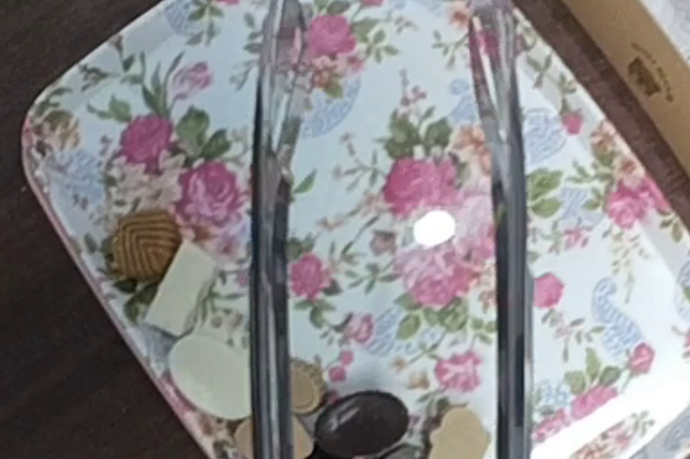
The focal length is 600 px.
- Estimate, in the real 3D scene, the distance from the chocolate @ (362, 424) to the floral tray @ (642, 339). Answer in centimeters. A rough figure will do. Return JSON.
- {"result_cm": 13}
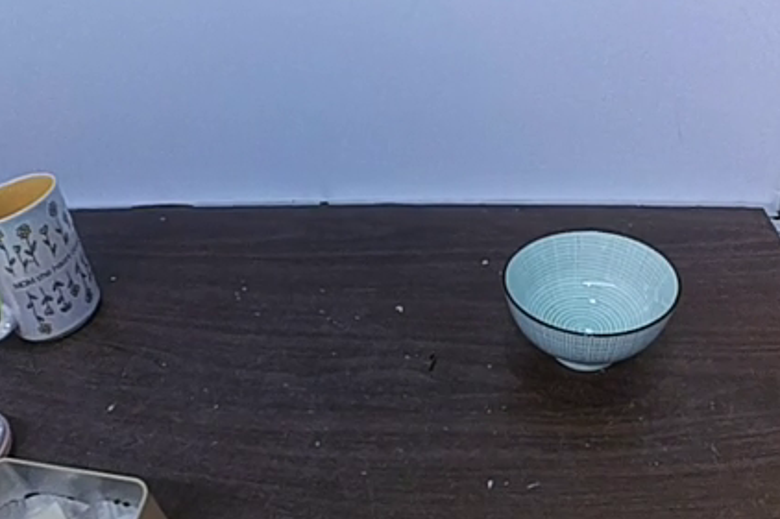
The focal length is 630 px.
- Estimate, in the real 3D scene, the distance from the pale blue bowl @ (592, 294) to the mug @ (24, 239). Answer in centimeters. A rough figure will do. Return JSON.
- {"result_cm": 42}
